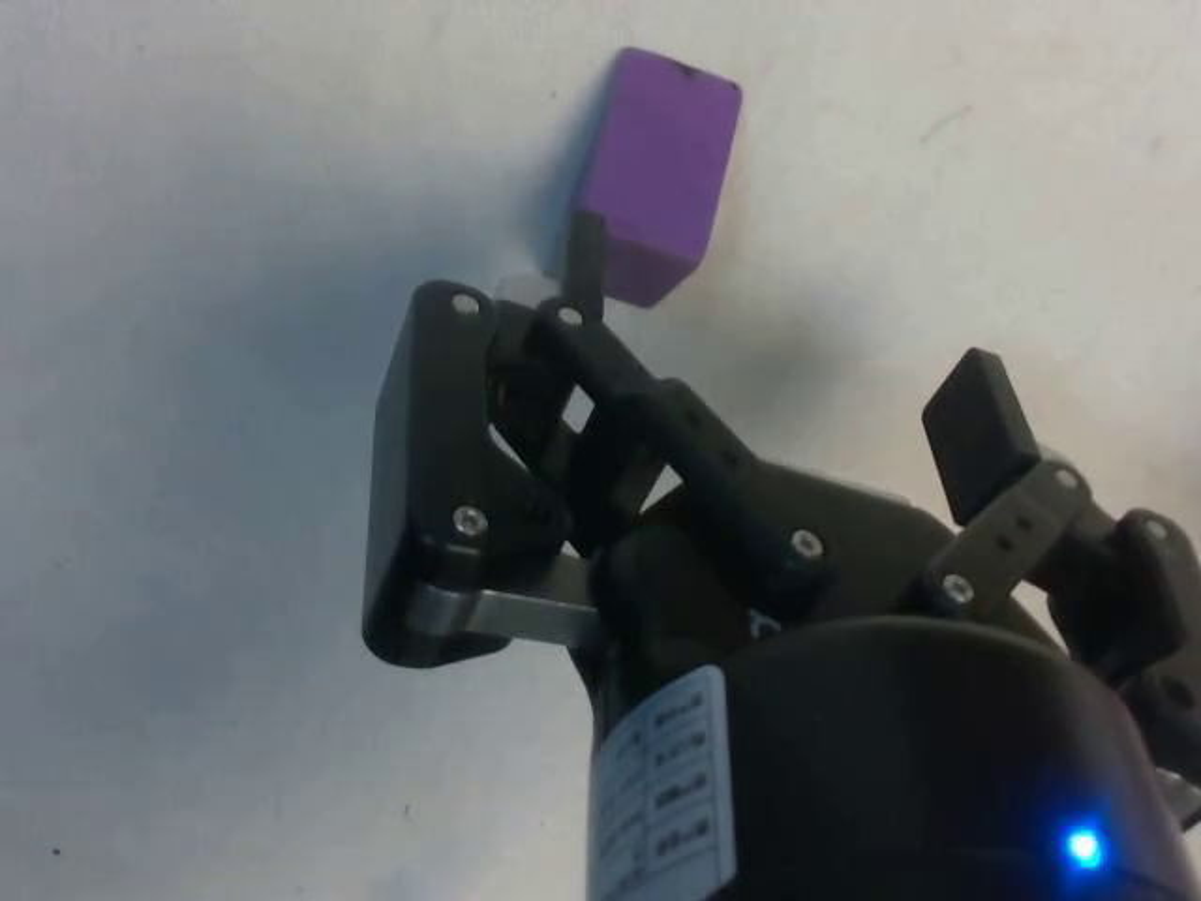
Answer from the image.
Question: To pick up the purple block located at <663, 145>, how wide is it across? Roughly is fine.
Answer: Around 3 cm, I'd say.

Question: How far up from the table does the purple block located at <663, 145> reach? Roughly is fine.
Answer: Its top is 3 cm up.

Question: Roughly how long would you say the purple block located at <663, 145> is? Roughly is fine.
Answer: It's about 6 cm long.

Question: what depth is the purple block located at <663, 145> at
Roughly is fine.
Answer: The purple block located at <663, 145> sits about 25 cm away.

